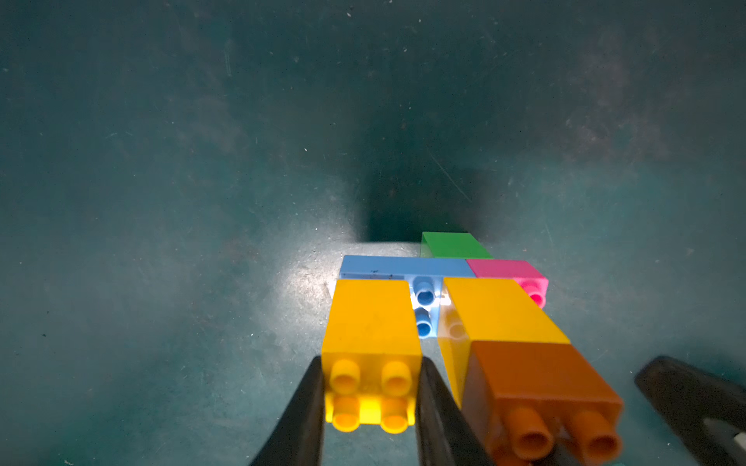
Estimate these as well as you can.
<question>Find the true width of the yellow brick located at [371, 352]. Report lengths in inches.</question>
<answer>1.2 in</answer>
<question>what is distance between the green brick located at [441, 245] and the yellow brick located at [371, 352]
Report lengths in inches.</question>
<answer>3.3 in</answer>
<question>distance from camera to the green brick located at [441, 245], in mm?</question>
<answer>149 mm</answer>
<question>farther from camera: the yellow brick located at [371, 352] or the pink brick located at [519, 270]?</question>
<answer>the pink brick</answer>
